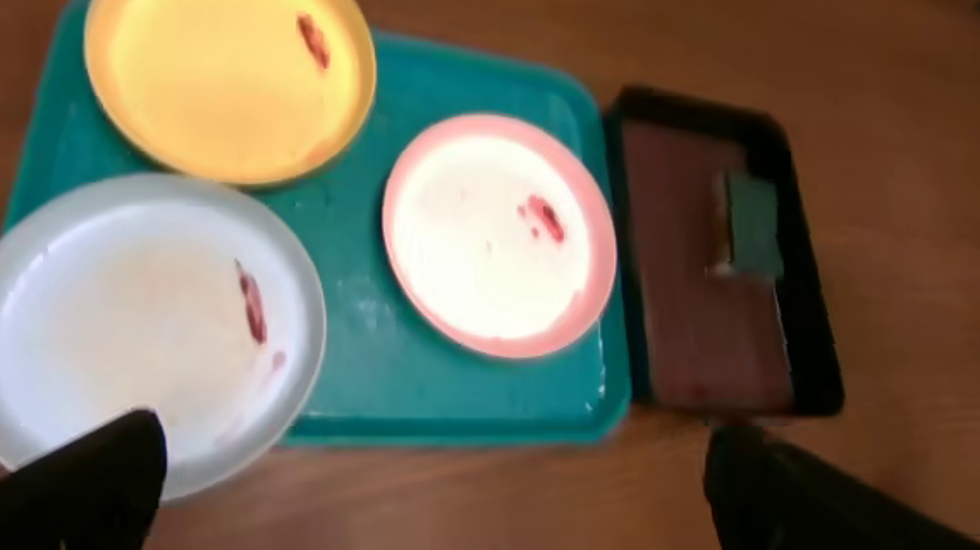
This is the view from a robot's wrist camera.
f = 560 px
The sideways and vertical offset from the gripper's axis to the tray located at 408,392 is 2 centimetres to the left and 18 centimetres down.
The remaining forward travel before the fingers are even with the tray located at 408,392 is 22 centimetres.
